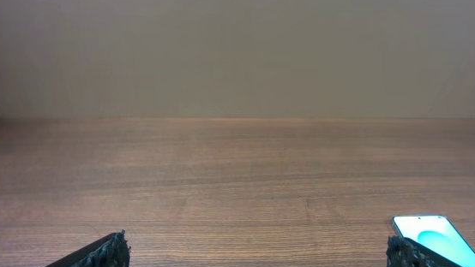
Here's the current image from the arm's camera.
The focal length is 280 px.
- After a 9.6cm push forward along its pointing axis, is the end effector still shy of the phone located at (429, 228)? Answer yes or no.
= yes
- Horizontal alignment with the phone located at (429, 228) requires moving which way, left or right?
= right
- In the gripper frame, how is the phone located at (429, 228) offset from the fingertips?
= right 19.9cm; down 15.6cm; forward 18.5cm
